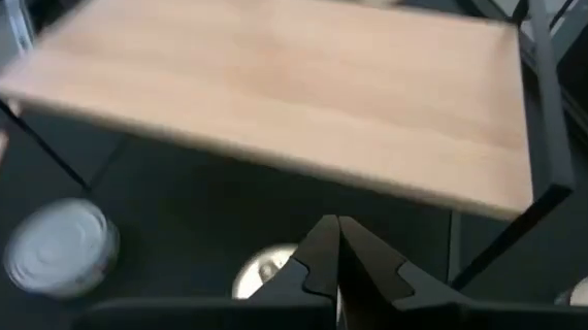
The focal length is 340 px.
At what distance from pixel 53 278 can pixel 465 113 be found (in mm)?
366

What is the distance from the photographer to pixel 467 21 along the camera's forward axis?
0.982 ft

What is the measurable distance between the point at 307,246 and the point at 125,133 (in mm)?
420

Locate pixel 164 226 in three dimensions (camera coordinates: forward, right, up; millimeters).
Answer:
(355, -136, -65)

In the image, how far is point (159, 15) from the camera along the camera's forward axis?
0.320m

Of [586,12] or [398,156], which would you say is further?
[586,12]

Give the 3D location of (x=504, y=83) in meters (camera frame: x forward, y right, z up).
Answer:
(0.251, 0.163, 0.063)

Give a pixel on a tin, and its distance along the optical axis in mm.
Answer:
[263,270], 281 mm

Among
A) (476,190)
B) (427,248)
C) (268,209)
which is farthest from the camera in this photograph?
(268,209)

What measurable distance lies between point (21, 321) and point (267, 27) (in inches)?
13.65

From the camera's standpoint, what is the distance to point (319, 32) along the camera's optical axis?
0.295 m

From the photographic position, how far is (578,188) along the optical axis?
36.5cm

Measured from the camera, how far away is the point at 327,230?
0.090 metres

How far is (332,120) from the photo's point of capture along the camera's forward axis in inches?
9.23

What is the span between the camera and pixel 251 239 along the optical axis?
0.342m

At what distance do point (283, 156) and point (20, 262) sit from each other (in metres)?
0.272

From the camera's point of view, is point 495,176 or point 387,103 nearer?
point 495,176

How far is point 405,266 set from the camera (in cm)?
6.9
